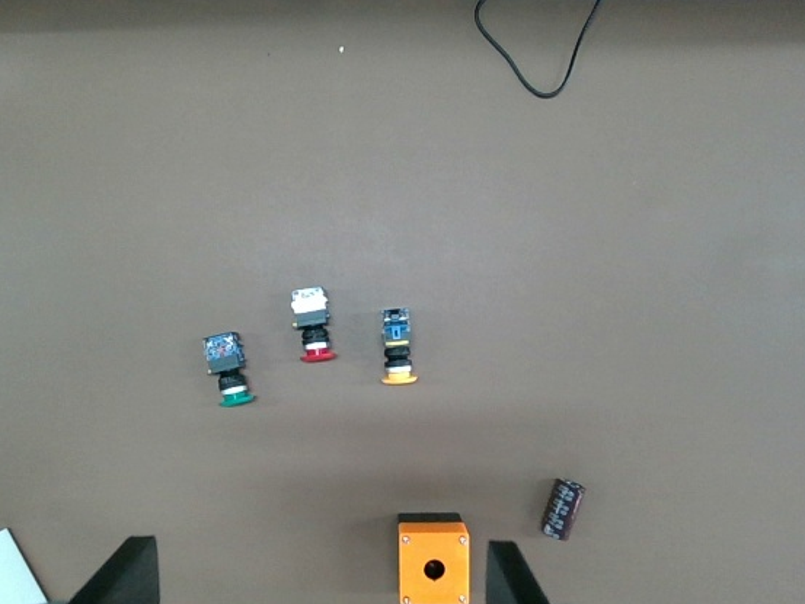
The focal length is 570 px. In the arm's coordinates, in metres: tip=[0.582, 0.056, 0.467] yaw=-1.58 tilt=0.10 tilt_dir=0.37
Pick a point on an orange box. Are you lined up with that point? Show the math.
Orange box: at (434, 540)
Where the gripper would land: (367, 393)
Error right in the image ≈ 0.069 m
Error up in the image ≈ -0.148 m
Image right, in the arm's axes = (cos(yaw), sin(yaw)) = (cos(-1.58), sin(-1.58)) = (-0.009, -1.000)
Image up, in the arm's axes = (-sin(yaw), cos(yaw)) = (1.000, -0.009)
Move = error right × image right + error up × image up = 0.069 × (-0.009, -1.000) + (-0.148) × (1.000, -0.009) = (-0.149, -0.068) m
New position = tip + move = (0.582, 0.056) + (-0.149, -0.068) = (0.433, -0.012) m
Length of the move = √((-0.149)² + (-0.068)²) = 0.164 m
Lined up (within 0.02 m)? 0.164 ≥ 0.02, so no
